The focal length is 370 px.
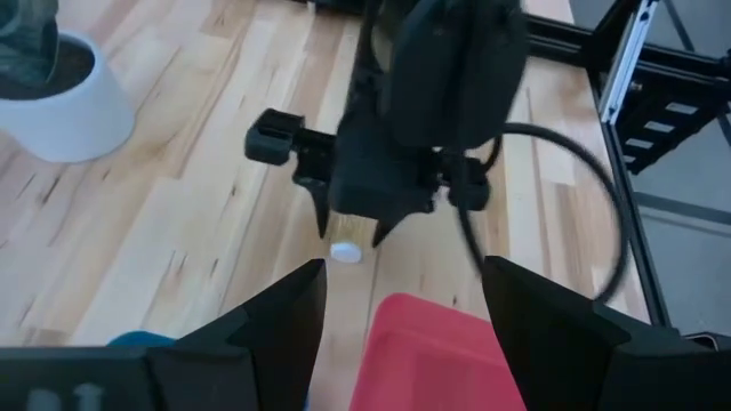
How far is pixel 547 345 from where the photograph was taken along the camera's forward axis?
7.3 cm

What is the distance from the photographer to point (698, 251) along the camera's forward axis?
4.823 ft

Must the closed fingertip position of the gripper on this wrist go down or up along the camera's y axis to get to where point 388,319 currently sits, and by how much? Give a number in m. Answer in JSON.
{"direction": "down", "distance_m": 0.071}

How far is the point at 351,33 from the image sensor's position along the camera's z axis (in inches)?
19.93

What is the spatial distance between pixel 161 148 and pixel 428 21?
32.2 centimetres

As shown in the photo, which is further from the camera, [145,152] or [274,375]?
[145,152]

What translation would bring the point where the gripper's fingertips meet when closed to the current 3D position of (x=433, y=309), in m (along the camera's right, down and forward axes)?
(0.040, 0.060, 0.180)

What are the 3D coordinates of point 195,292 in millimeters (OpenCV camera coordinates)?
(-143, 69, 305)

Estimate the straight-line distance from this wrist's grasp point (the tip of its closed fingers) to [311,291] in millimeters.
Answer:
33

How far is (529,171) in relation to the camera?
43.1 cm

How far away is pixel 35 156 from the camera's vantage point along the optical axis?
0.342m

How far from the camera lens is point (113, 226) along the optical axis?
32.1 centimetres

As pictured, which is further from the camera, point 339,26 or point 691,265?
point 691,265

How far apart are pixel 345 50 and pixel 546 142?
28.4cm

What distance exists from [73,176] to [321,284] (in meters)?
0.358

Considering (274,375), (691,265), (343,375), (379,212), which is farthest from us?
(691,265)

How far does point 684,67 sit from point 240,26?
664 millimetres

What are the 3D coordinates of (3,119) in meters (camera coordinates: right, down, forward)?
(-0.296, -0.073, 0.297)

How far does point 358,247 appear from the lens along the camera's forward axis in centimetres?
34.9

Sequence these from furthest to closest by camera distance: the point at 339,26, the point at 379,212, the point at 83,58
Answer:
the point at 339,26, the point at 83,58, the point at 379,212

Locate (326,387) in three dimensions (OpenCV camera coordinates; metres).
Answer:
(-0.033, 0.138, 0.285)

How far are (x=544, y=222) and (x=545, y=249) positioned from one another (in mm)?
34

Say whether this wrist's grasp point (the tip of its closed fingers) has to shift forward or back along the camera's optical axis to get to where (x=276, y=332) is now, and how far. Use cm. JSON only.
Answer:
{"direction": "back", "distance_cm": 4.2}

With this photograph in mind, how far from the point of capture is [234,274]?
0.317 meters

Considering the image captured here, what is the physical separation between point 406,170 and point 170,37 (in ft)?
1.323

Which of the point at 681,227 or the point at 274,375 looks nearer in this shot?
the point at 274,375

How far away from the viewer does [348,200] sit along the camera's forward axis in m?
0.215
